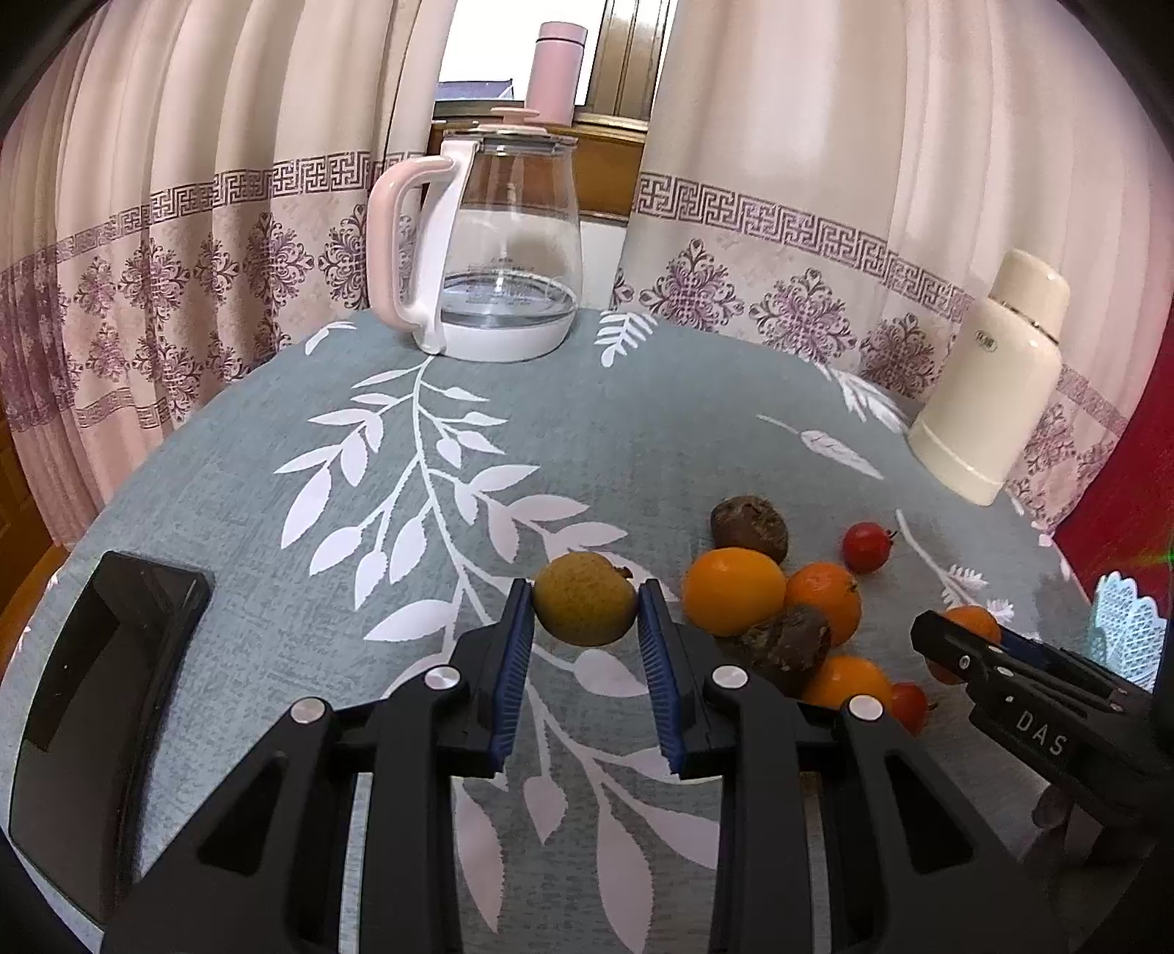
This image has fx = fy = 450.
If the arm is centered on the dark brown fruit at column 748, row 521 and needs to be centered on the pink handle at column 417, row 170, does it move left or right in the camera view?
[1] right
[2] left
[2] left

If a sonar at the camera pinged, whose echo would come back last, the small yellow-green fruit at column 585, row 601 or the pink handle?
[1] the pink handle
[2] the small yellow-green fruit
[1] the pink handle

If a point cloud filter discards everything beyond a cutoff distance, which of the small yellow-green fruit at column 585, row 601 or the pink handle could survive while the other is cut?
[1] the pink handle
[2] the small yellow-green fruit
[2] the small yellow-green fruit

Printing this photo line by line beginning at the top, would the dark brown fruit at column 748, row 521 start printing later than the pink handle?
[1] yes
[2] no
[1] yes

From the camera's view, the dark brown fruit at column 748, row 521 is on which side of the pink handle: right or left?
[1] left
[2] right
[2] right

